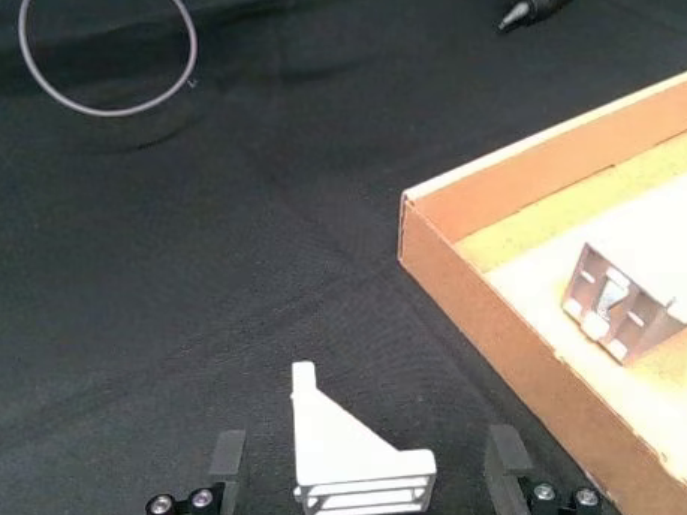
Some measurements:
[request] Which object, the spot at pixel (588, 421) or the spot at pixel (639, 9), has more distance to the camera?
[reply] spot at pixel (639, 9)
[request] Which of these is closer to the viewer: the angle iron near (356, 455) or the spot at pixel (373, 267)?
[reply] angle iron near (356, 455)
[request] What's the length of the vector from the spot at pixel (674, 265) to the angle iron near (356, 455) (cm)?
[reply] 17.8
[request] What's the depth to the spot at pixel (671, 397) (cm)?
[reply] 22.0
